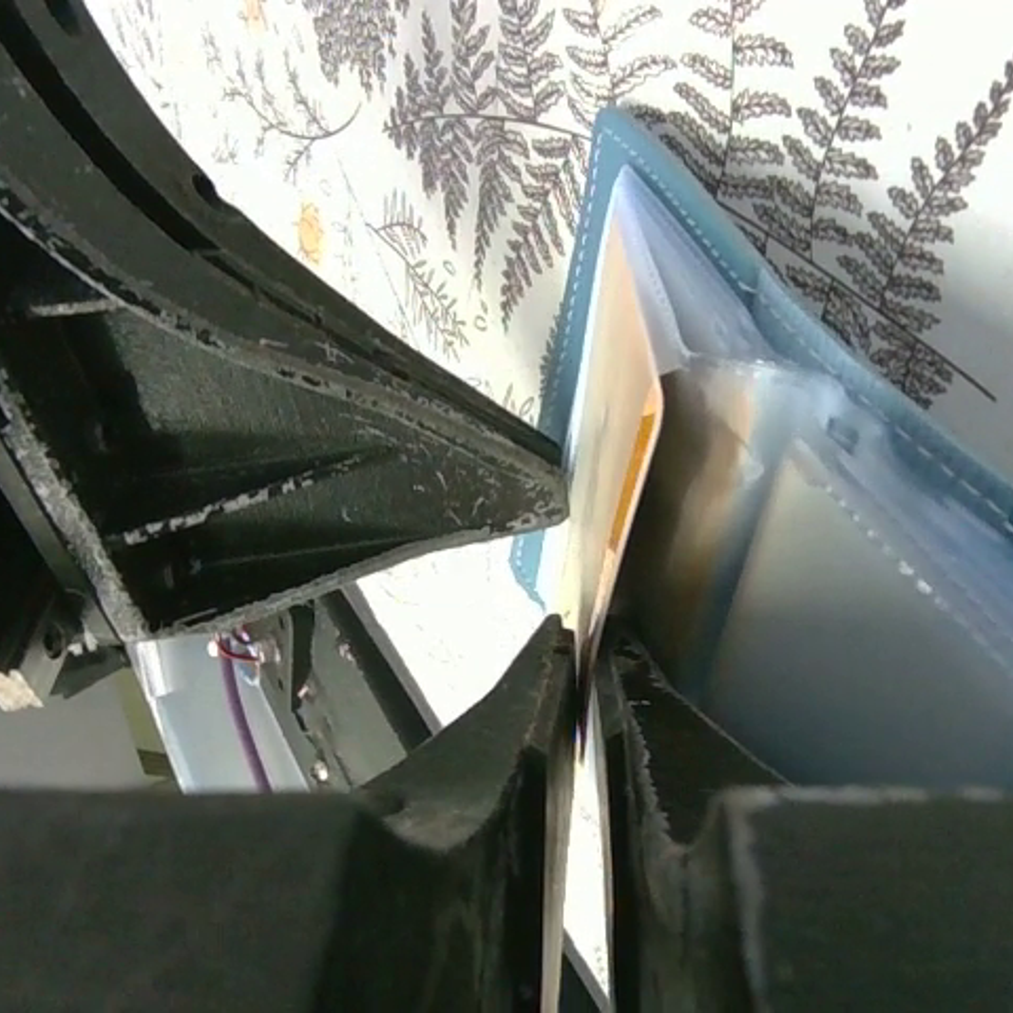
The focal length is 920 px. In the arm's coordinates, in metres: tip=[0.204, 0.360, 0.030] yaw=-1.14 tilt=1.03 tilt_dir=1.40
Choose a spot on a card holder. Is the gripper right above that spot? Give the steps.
Card holder: pixel (931, 648)
Going straight down, the gripper lands at: (694, 591)
Error right in the picture ≈ 0.059 m
Error up in the picture ≈ 0.021 m (as if seen from straight overhead; perspective puts the point's pixel below the landing spot)
Picture right, in the arm's axes = (cos(yaw), sin(yaw)) = (cos(-1.14), sin(-1.14)) = (0.418, -0.909)
Picture up, in the arm's axes = (-sin(yaw), cos(yaw)) = (0.909, 0.418)
Move = error right × picture right + error up × picture up = 0.059 × (0.418, -0.909) + 0.021 × (0.909, 0.418) = (0.044, -0.045) m
Target = tip + move = (0.204, 0.360) + (0.044, -0.045) = (0.248, 0.315) m
Distance to move = √(0.044² + (-0.045)²) = 0.063 m
Lined up (within 0.02 m)? 0.063 ≥ 0.02, so no
